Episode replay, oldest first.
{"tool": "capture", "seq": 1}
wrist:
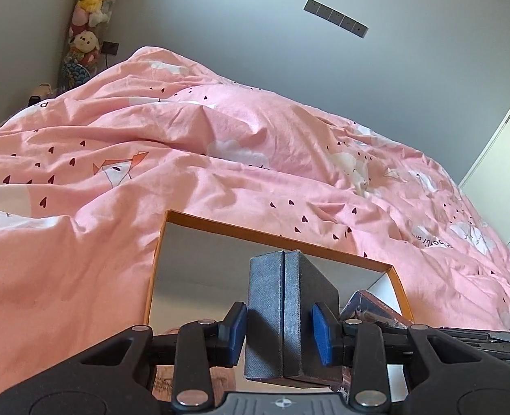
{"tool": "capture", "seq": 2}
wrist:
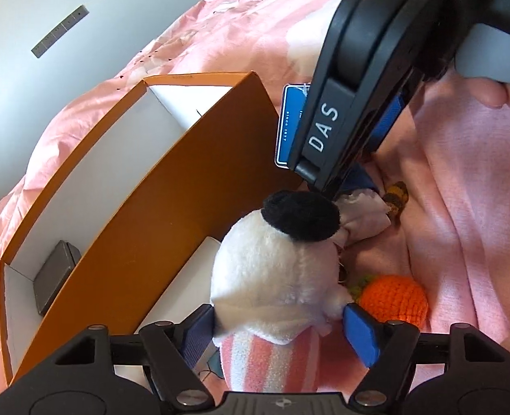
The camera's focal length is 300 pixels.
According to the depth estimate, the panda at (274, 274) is 4.4 inches from the camera.
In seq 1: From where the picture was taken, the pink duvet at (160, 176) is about 18.0 inches away.
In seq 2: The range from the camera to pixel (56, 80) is 60.2 inches.
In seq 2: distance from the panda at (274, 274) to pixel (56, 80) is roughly 83.0 inches
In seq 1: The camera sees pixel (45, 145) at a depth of 16.2 inches.
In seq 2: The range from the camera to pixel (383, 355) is 2.9 inches.
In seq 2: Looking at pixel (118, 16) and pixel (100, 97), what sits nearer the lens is pixel (100, 97).
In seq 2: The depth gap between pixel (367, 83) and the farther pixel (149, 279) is 4.8 inches.
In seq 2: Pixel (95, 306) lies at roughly 6.9 inches from the camera.
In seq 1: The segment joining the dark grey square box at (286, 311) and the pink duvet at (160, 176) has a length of 14.9 inches.
